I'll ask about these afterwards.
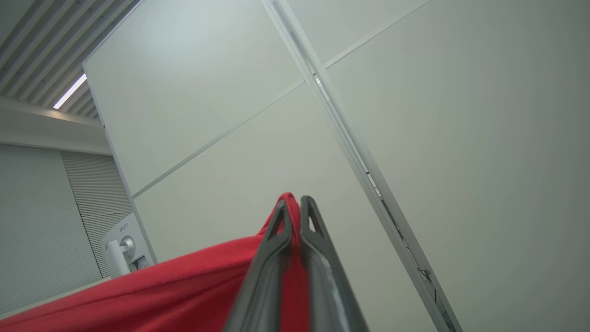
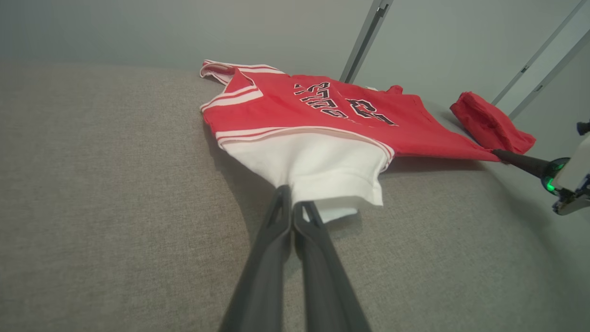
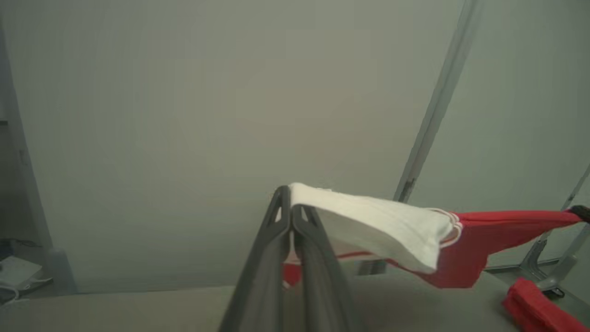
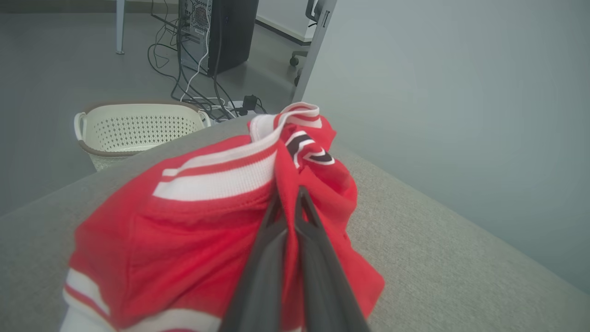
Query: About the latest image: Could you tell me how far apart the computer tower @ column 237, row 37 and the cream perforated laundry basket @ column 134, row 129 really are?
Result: 925 mm
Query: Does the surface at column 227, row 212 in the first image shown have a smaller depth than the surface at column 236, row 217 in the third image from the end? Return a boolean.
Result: False
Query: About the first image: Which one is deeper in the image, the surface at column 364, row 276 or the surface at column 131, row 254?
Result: The surface at column 131, row 254
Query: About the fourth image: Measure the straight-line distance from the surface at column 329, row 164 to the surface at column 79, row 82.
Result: 1282 mm
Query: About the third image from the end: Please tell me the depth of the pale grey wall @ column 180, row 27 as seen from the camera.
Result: 525 mm
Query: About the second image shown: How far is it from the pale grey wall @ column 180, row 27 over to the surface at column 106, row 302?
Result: 585 mm
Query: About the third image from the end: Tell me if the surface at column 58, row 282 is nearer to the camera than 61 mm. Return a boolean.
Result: False
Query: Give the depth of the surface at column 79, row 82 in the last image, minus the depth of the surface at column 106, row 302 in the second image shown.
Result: 808 mm
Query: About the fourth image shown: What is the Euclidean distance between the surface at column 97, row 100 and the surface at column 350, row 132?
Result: 980 mm
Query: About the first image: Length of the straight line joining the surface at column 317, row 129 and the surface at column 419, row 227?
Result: 443 mm
